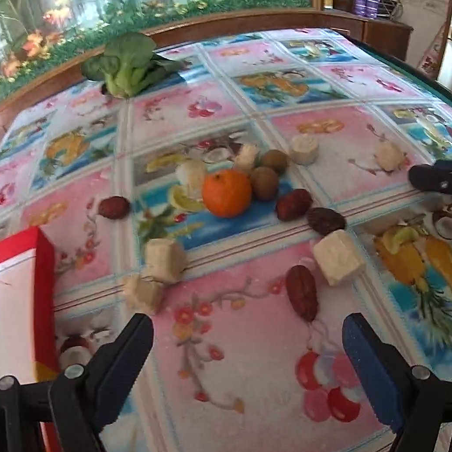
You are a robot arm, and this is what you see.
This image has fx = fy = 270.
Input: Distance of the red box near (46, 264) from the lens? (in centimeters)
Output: Roughly 16.3 cm
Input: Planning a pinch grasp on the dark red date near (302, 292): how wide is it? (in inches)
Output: Roughly 0.6 in
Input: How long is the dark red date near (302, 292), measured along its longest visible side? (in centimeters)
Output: Roughly 3.3 cm
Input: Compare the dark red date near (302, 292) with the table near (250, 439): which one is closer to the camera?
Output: The table
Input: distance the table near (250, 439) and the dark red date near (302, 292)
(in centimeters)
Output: Roughly 8.3 cm
